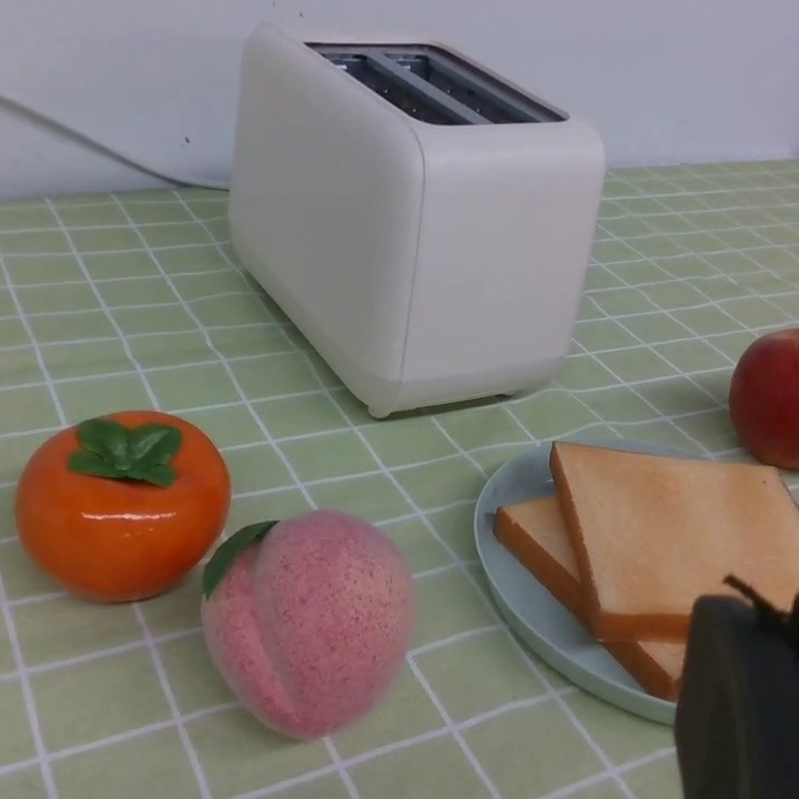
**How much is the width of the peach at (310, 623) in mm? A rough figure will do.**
72

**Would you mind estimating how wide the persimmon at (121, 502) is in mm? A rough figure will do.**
83

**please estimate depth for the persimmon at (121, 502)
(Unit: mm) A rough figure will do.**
376

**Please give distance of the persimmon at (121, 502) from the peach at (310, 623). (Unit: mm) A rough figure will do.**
91

